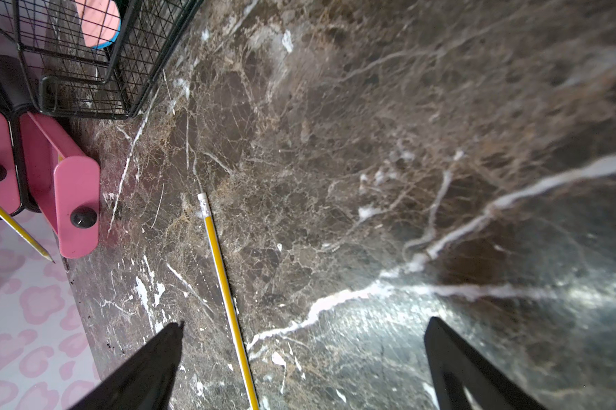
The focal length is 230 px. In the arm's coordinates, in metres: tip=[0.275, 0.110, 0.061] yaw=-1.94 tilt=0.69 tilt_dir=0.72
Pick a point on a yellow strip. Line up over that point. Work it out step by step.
Yellow strip: pixel (223, 283)
Spot straight below the gripper: (352, 284)
Gap right in the image ~ -0.111 m
Gap up in the image ~ -0.030 m
Image right, in the arm's axes = (cos(yaw), sin(yaw)) = (cos(-1.94), sin(-1.94)) = (-0.361, -0.933)
Image up, in the arm's axes = (-sin(yaw), cos(yaw)) = (0.933, -0.361)
Move = gap right * image right + gap up * image up = -0.111 * (-0.361, -0.933) + (-0.030) * (0.933, -0.361) = (0.012, 0.114) m
Target = tip + move = (0.275, 0.110) + (0.012, 0.114) = (0.287, 0.224) m
Distance to move = sqrt(0.012**2 + 0.114**2) = 0.115 m
Lined up before the move (within 0.02 m)? 0.115 >= 0.02, so no
